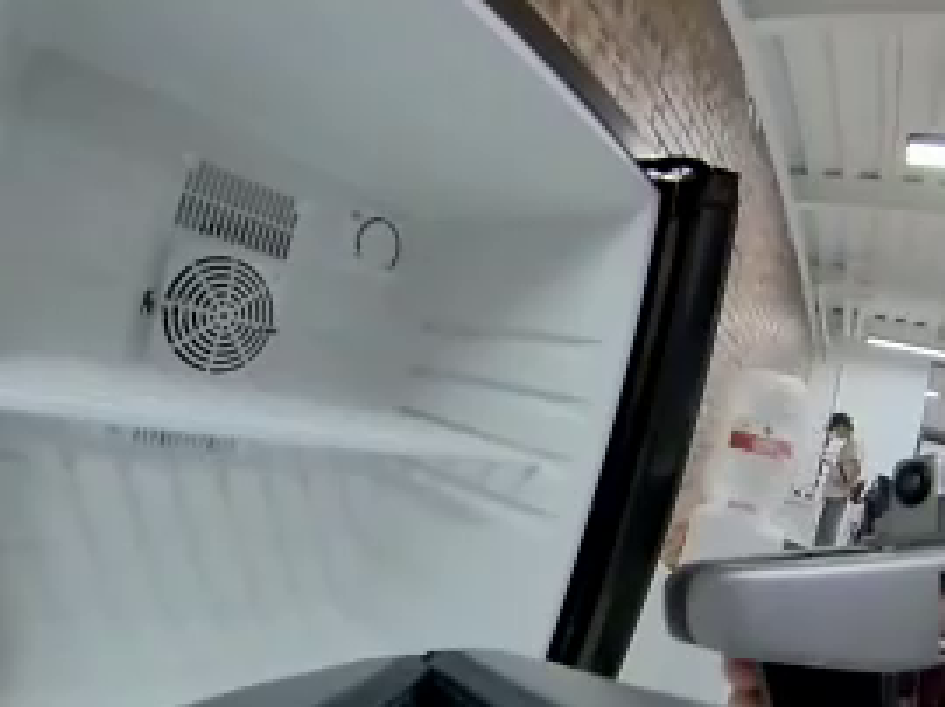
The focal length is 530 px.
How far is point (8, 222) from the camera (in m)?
0.263
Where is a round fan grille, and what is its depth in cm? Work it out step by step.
Position in the image: (222, 316)
Endpoints: (218, 253), (218, 372)
Apparent size = 372 - 253 = 119 px
Actual size: about 8.7 cm
Depth = focal length * actual size / apparent size = 530 * 8.7 / 119 = 38.7 cm
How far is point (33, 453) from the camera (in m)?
0.295
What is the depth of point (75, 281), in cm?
29.7
